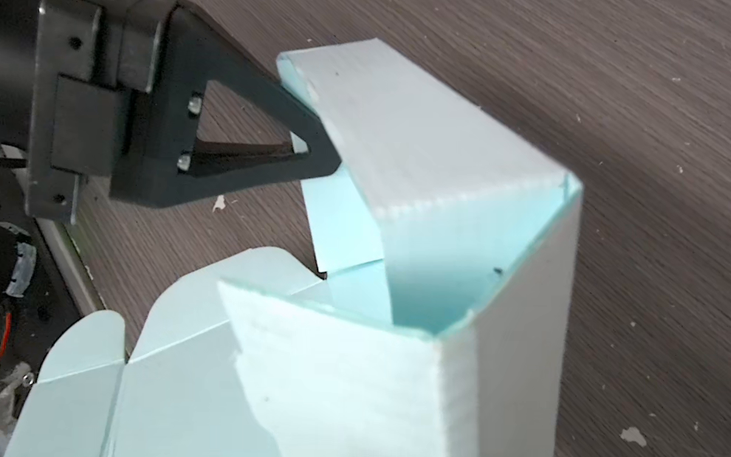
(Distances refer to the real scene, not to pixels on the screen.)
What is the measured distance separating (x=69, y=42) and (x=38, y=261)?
0.270 metres

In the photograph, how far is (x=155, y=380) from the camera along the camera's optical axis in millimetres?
234

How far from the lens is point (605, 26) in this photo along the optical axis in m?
0.294

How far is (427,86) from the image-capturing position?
147 mm

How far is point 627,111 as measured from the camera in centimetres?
26.9

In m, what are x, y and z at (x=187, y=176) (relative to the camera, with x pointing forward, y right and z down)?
(0.201, -0.066, -0.018)

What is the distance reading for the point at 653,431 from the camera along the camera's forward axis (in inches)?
8.21

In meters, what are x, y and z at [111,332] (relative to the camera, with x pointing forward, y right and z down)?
(0.272, -0.129, 0.051)

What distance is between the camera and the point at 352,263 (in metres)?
0.253

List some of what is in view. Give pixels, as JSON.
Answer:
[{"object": "back wall", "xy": [553, 387]}]

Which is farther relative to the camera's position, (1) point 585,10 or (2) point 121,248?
(2) point 121,248

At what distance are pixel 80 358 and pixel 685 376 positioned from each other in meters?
0.293

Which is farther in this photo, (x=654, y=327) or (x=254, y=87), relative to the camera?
(x=654, y=327)

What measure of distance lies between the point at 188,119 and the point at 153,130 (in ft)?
0.040

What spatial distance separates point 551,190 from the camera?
0.284ft

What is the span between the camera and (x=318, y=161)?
22.3cm

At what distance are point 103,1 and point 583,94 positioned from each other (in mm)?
238

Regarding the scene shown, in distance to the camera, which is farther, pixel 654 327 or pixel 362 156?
pixel 654 327
